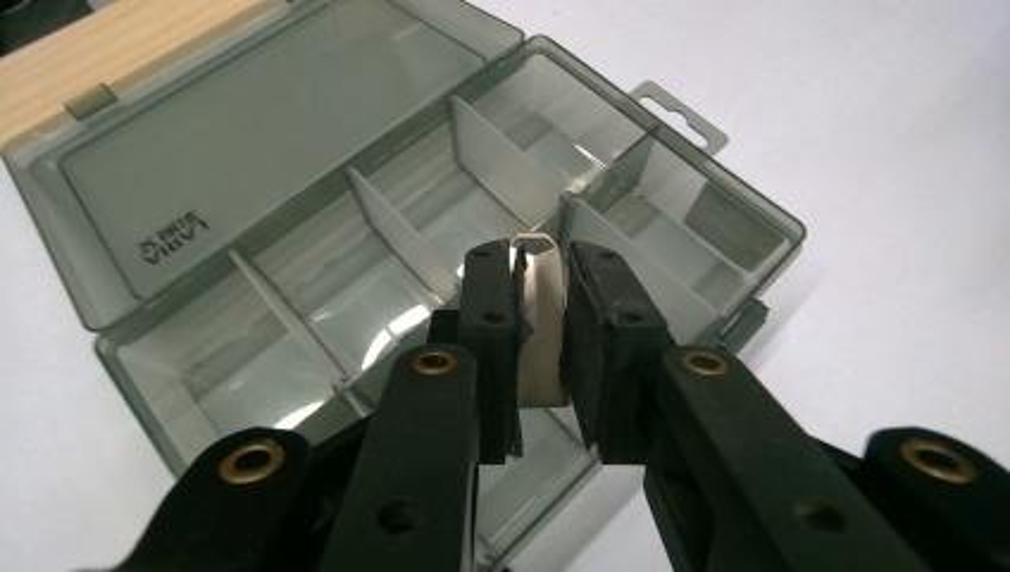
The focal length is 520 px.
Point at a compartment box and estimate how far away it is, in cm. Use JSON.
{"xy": [279, 160], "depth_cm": 22.5}
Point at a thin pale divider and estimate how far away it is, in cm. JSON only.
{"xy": [265, 289], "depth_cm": 17.5}
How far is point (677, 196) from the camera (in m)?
0.208
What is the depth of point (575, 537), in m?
0.171
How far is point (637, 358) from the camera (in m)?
0.079
